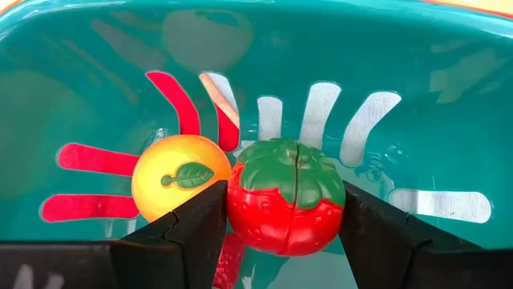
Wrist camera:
Q1. Look at the orange at pixel (182, 164): is the red toy tomato at pixel (285, 189) to its left or its right in the photo?
A1. right

Q2. If the robot picked up the orange at pixel (182, 164) and carried it to the red toy tomato at pixel (285, 189), would that object end up farther from the camera or closer to it than where it started?
A2. closer

Q3. Is the 8 cm opening of the gripper wide enough for the red toy tomato at pixel (285, 189)?
A3. yes

